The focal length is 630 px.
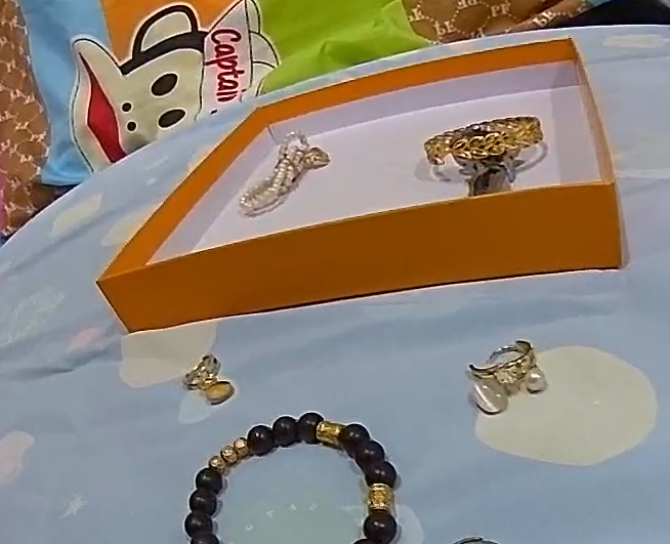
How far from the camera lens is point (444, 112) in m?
0.38

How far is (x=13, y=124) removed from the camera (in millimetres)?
671

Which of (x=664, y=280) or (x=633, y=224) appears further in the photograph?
(x=633, y=224)

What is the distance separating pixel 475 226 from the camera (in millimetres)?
204

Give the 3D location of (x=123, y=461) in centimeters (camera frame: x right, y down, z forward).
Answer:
(-7.5, 6.3, 20.5)

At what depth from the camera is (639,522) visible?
0.392 feet

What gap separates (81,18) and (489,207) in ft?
1.76

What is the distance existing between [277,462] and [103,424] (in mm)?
91

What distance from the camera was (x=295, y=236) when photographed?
22.5 cm

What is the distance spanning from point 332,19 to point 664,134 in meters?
0.38

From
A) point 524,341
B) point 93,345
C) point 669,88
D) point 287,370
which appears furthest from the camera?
point 669,88

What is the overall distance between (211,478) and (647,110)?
0.28m

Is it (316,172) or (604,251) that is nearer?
(604,251)

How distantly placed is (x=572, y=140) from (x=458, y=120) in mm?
83

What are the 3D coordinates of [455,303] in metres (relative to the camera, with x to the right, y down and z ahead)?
(0.040, 0.010, 0.209)

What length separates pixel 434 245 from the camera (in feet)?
0.70

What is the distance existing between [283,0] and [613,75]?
0.33 meters

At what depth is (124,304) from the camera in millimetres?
266

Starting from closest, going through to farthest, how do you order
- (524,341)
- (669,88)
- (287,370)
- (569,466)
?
(569,466) → (524,341) → (287,370) → (669,88)

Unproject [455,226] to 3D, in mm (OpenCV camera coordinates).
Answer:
(39, -16, 206)

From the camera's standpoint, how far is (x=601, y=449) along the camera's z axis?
0.14 m

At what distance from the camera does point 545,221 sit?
195mm

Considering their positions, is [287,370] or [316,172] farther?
[316,172]
